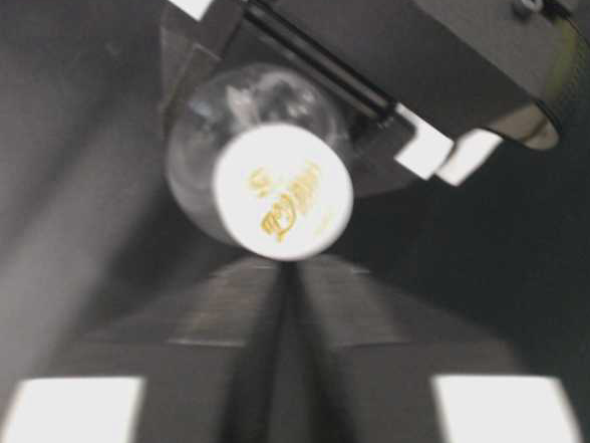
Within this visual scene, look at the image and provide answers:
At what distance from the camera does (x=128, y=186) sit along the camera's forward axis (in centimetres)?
34.9

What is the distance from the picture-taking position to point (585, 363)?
406mm

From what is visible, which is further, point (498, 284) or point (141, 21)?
point (498, 284)

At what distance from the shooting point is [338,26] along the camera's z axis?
6.23 inches

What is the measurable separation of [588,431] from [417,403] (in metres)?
0.40

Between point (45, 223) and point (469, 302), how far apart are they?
245mm

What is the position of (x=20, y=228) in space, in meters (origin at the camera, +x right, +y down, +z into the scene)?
(-0.147, 0.004, 0.347)

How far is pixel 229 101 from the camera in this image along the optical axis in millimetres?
216

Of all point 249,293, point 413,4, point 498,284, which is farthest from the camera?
point 498,284

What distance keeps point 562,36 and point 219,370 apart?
0.11 meters

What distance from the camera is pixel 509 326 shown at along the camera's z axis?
1.293 ft

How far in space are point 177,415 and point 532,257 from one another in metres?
0.35

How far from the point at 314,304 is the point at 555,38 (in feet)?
0.27

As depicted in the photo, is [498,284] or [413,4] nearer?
[413,4]

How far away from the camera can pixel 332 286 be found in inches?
4.63

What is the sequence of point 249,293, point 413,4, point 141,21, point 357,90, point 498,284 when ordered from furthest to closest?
point 498,284 → point 141,21 → point 357,90 → point 413,4 → point 249,293

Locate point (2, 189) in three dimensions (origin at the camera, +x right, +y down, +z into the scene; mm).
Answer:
(-154, -17, 342)

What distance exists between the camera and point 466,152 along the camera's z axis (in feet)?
0.85

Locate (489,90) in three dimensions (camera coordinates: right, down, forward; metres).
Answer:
(0.044, -0.030, 0.150)

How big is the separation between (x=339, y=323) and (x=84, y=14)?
279 mm

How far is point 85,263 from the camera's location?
355mm

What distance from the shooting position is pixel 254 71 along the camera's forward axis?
0.22 metres
